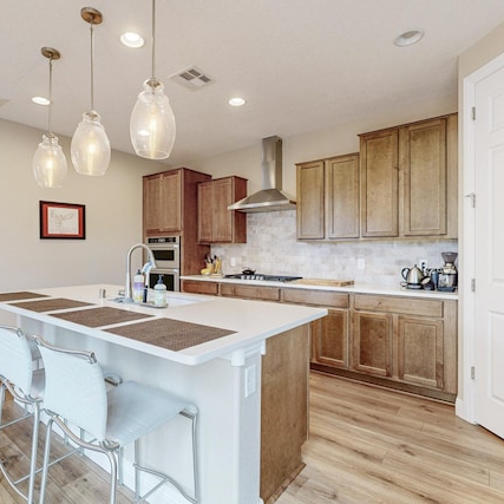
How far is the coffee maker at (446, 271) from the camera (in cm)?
291.8
